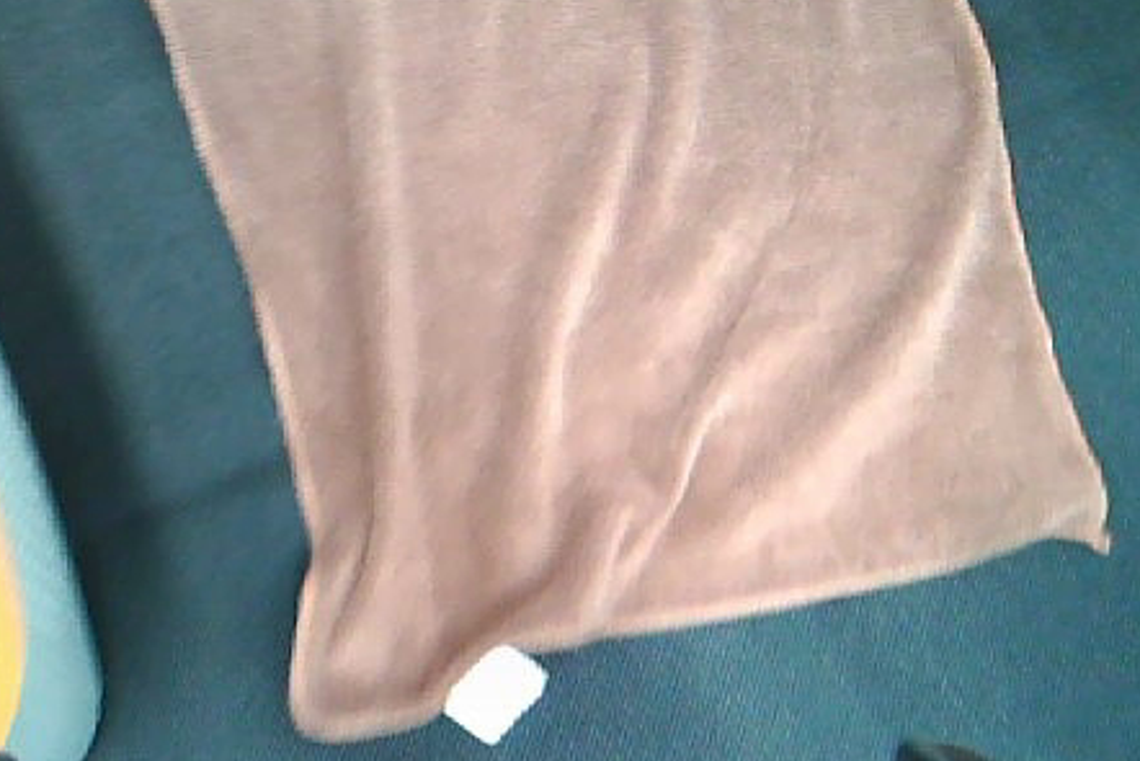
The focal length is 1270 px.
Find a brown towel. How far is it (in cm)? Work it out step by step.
Pixel: (628, 236)
Opposite edges: (265, 345), (1008, 194)
Size in the image = √((1008 - 265)² + (345 - 194)²) = 758 px
Real size ≈ 30.4 cm
Distance = focal length × real size / size in the image = 1270 × 30.4 / 758 = 50.9 cm
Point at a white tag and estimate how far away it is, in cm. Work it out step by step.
Pixel: (501, 687)
Opposite edges: (464, 727), (527, 656)
Size in the image = √((527 - 464)² + (727 - 656)²) = 95 px
Real size ≈ 3.4 cm
Distance = focal length × real size / size in the image = 1270 × 3.4 / 95 = 45.5 cm
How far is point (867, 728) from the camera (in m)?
0.465
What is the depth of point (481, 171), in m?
0.506
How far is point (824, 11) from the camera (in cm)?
53.3
